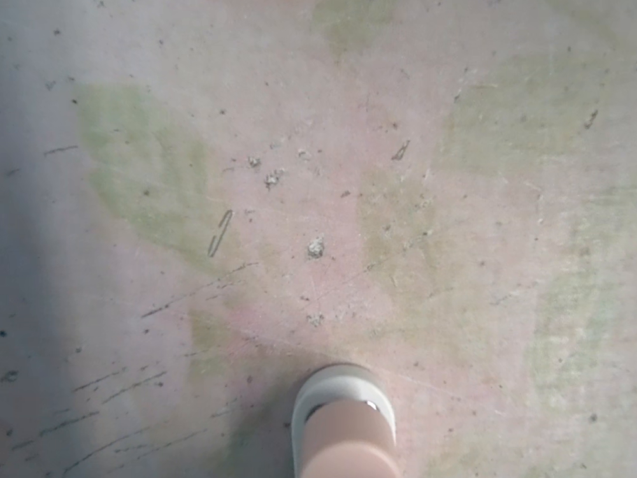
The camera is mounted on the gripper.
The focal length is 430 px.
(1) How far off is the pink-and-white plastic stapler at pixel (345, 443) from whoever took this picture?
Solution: The pink-and-white plastic stapler at pixel (345, 443) sits about 8.3 centimetres away.
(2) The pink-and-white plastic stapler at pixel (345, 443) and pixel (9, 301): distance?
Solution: Approximately 9.2 centimetres.
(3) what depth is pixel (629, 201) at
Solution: Maybe 10.8 centimetres.
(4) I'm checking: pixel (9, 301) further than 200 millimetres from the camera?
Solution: no
